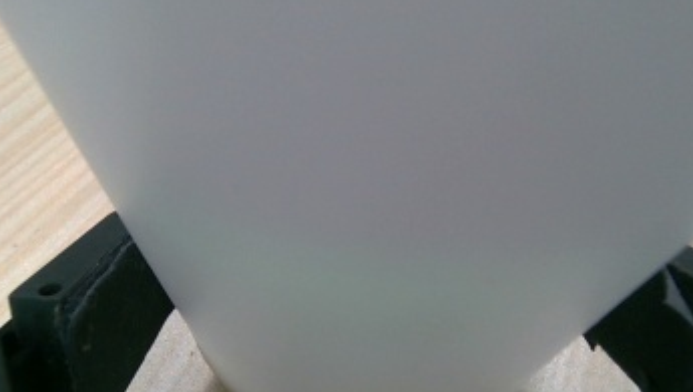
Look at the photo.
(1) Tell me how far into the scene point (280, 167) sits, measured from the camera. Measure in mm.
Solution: The depth is 37 millimetres.
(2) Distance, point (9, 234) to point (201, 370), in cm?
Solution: roughly 8.1 centimetres
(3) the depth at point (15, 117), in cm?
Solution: It's 16.7 centimetres away.
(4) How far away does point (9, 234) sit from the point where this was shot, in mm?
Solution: Approximately 133 millimetres.
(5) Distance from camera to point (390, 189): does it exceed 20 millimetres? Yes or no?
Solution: yes
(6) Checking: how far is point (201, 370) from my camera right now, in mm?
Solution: 109 millimetres or so.
